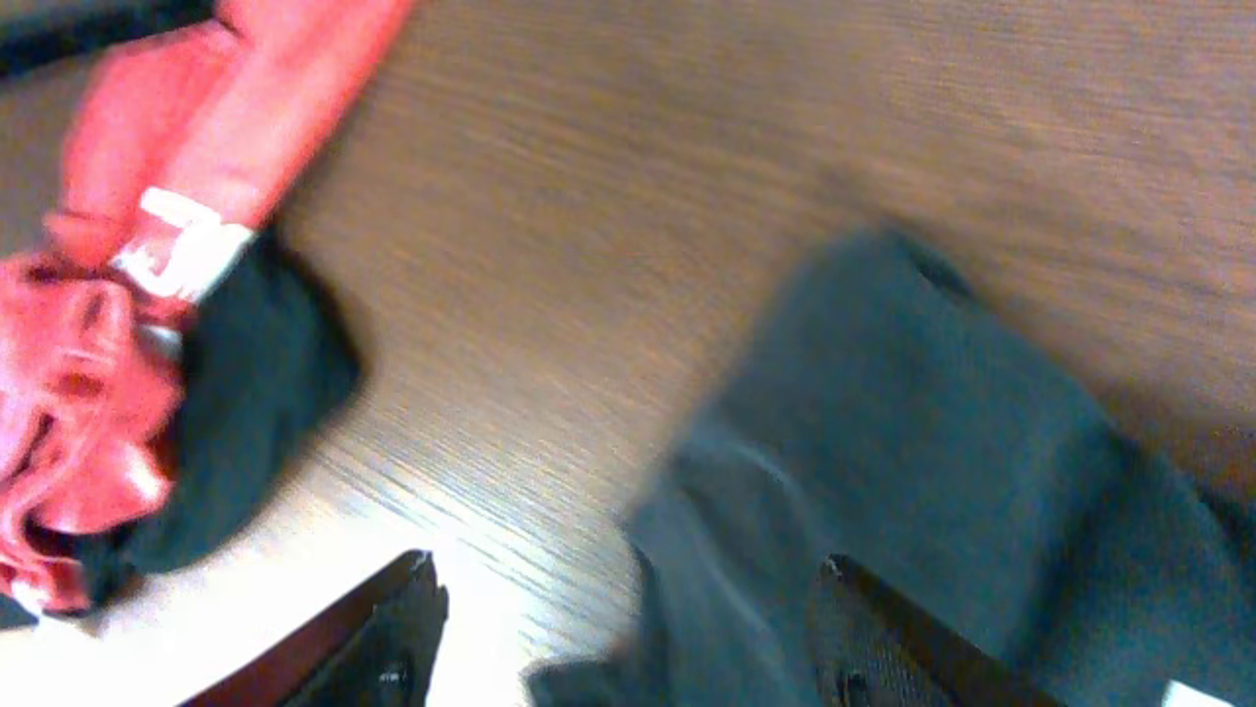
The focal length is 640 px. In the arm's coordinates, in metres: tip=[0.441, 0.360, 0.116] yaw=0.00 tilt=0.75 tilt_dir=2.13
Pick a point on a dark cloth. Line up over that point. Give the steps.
Dark cloth: at (899, 444)
Going straight down, the gripper lands at: (786, 529)
Error right in the image ~ 0.033 m
Error up in the image ~ 0.025 m
Image right, in the arm's axes = (cos(yaw), sin(yaw)) = (cos(0.00), sin(0.00)) = (1.000, 0.000)
Image up, in the arm's axes = (-sin(yaw), cos(yaw)) = (0.000, 1.000)
Move = error right * image right + error up * image up = 0.033 * (1.000, 0.000) + 0.025 * (0.000, 1.000) = (0.033, 0.025) m
New position = tip + move = (0.441, 0.360) + (0.033, 0.025) = (0.474, 0.385) m
Distance to move = sqrt(0.033**2 + 0.025**2) = 0.041 m
Already lined up (within 0.02 m)? 0.041 >= 0.02, so no
